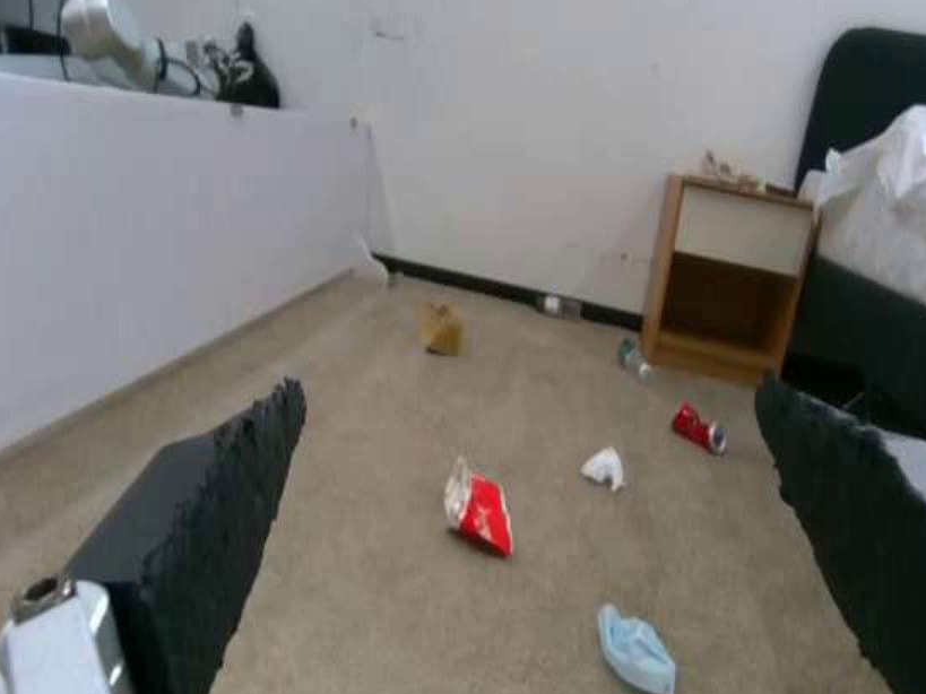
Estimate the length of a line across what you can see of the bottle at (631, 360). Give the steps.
Real size ≈ 13.5 cm
Opposite edges: (620, 344), (646, 380)
Size in the image = √((646 − 620)² + (380 − 344)²) = 44 px
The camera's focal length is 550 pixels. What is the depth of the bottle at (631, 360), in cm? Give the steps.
Distance from the camera = focal length × real size / size in the image = 550 × 13.5 / 44 = 168.8 cm
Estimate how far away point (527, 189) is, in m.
1.986
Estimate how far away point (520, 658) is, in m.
0.681
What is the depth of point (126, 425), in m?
0.972
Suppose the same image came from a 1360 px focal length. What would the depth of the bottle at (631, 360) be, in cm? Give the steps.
Distance from the camera = focal length × real size / size in the image = 1360 × 13.5 / 44 = 417.3 cm
